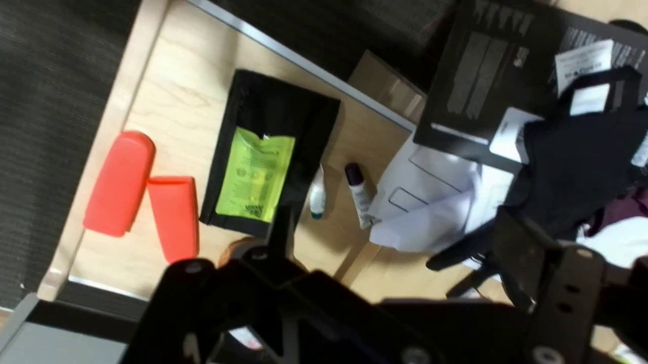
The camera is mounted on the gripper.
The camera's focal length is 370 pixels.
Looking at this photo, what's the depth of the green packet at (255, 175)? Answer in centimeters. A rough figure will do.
It's 37 centimeters away.

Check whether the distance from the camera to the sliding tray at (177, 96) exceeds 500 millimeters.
no

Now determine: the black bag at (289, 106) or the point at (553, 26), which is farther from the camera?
I'd go with the black bag at (289, 106).

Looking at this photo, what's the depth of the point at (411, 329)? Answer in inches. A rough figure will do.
Approximately 3 inches.

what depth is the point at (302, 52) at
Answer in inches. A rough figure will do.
Maybe 40 inches.

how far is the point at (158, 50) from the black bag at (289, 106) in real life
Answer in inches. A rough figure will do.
I get 5 inches.

